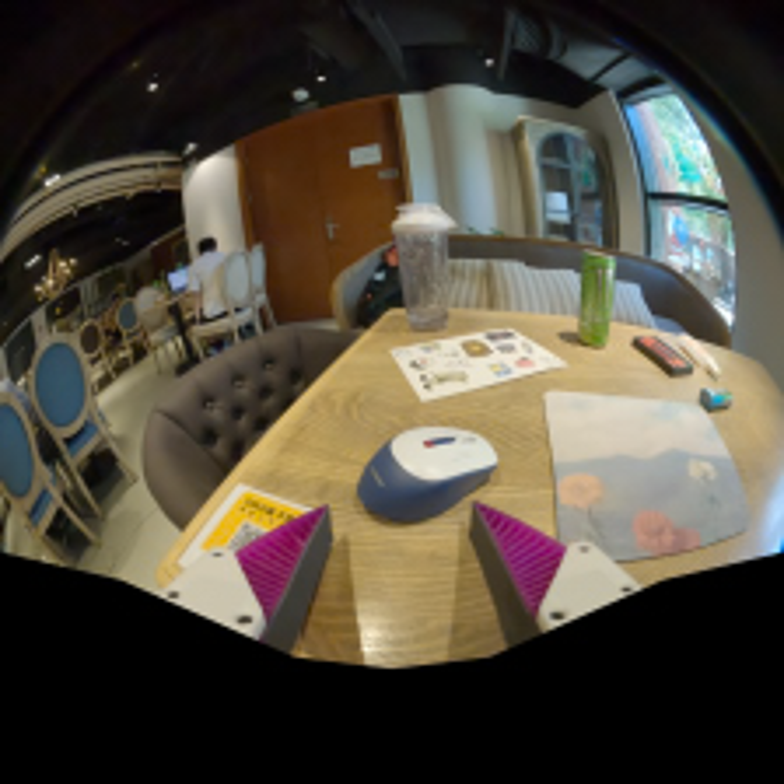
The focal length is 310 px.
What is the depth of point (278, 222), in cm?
281.8
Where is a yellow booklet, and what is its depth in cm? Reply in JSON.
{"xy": [246, 512], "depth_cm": 22.2}
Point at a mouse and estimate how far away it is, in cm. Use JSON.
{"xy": [418, 474], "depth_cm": 20.5}
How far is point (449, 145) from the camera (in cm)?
207.3
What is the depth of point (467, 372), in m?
0.38
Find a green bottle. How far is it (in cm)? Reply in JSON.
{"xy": [596, 288], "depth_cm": 37.0}
